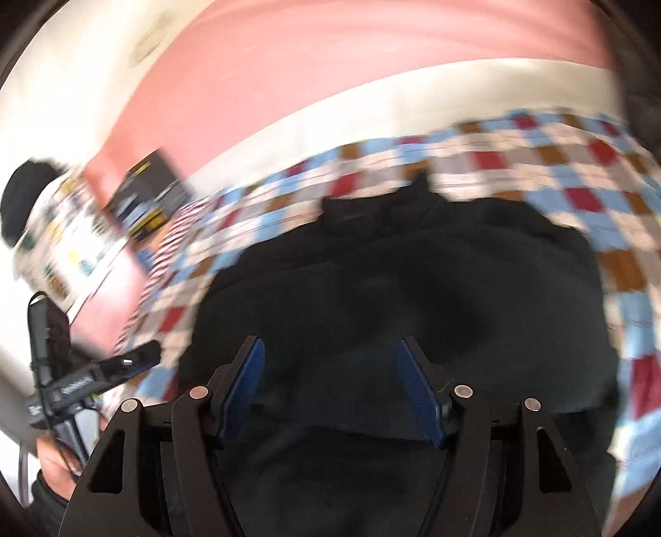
Tell me the distance from the viewpoint to the spot at (506, 229). -> 21.6 centimetres.
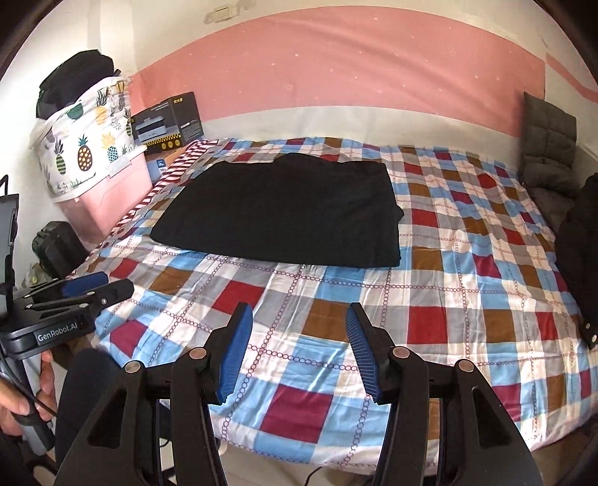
Tell me the distance from the viewpoint to the spot at (119, 300). -> 14.5 centimetres.
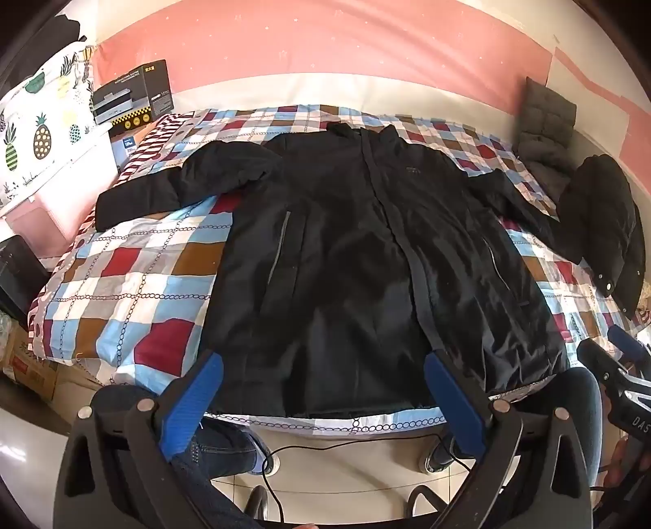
Tell me the distance from the viewpoint to the spot at (455, 203). -> 43.0 centimetres.
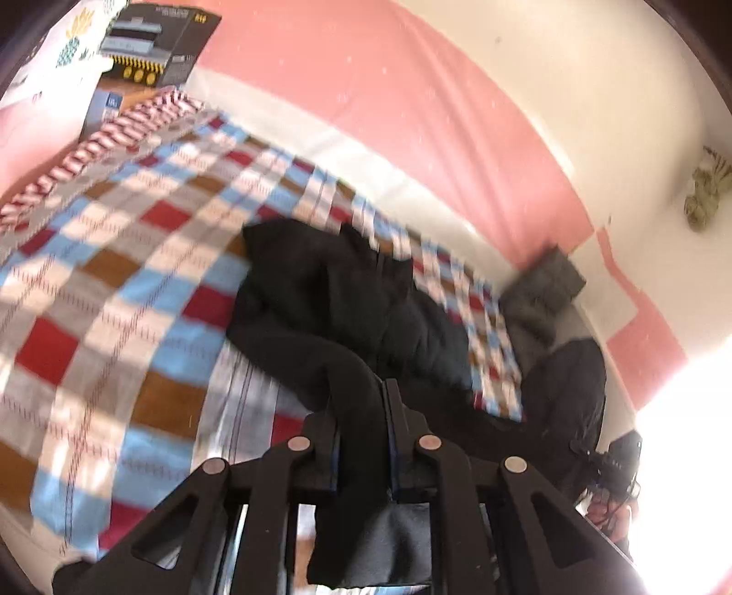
Tell me the distance from the viewpoint to the spot at (583, 302). -> 117.2 centimetres.
